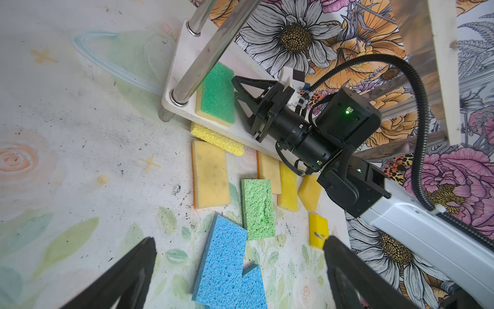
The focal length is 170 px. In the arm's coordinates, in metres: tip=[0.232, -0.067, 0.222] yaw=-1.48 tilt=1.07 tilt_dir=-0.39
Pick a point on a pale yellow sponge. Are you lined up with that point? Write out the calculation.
Pale yellow sponge: pixel (199, 131)
Going straight down, the gripper lands at: (139, 240)
Error right in the picture ≈ 0.055 m
Error up in the picture ≈ 0.167 m
Picture right, in the arm's axes = (cos(yaw), sin(yaw)) = (cos(-1.48), sin(-1.48)) = (0.091, -0.996)
Picture up, in the arm's axes = (-sin(yaw), cos(yaw)) = (0.996, 0.091)
Move = error right · picture right + error up · picture up = 0.055 · (0.091, -0.996) + 0.167 · (0.996, 0.091) = (0.171, -0.040) m
Goal = tip + move = (0.232, -0.067) + (0.171, -0.040) = (0.403, -0.107) m
Distance to move = √(0.171² + (-0.040)²) = 0.176 m
Lined up (within 0.02 m)? 0.176 ≥ 0.02, so no
